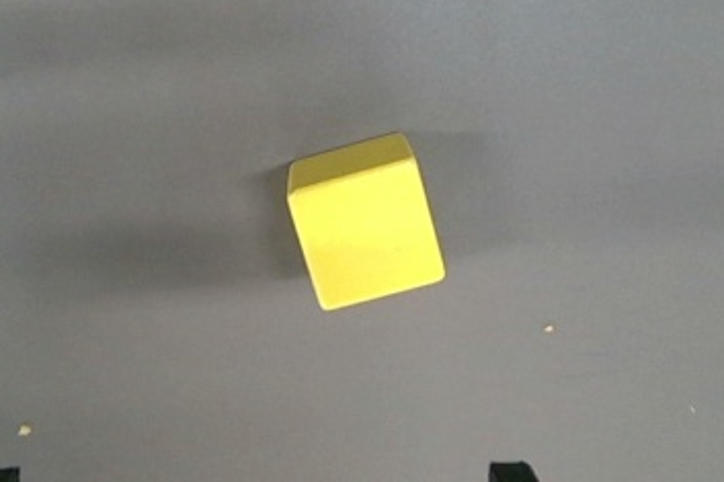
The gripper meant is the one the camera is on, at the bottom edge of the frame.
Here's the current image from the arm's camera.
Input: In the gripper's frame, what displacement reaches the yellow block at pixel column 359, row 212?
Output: right: 3.1 cm; up: 3.7 cm; forward: 13.0 cm
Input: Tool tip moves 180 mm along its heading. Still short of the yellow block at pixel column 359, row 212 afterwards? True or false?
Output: false
